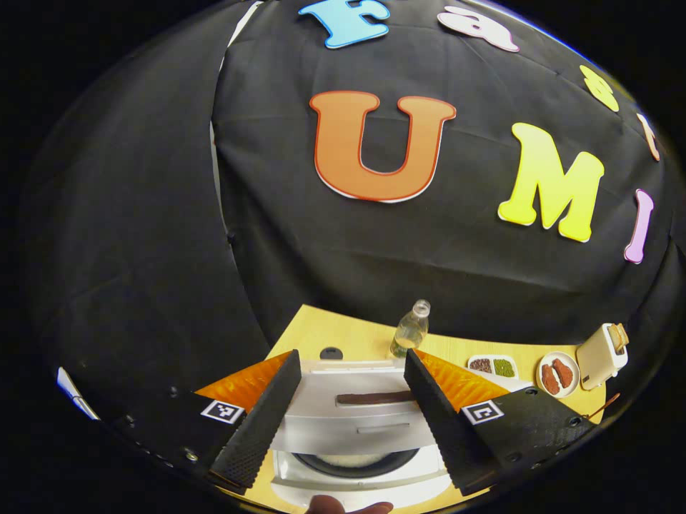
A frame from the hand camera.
Tell me the distance from the viewpoint to the spot at pixel (258, 280). I need it in inches. Reply in plain English.
Answer:
It's 26.1 in away.
For this image, is the spot at pixel (209, 285) less than 40 in away from the camera?
Answer:
Yes.
How far does the spot at pixel (315, 356) lie from the point of view of this shot, in inches? Reply in plain English.
Answer:
I'd estimate 18.5 in.
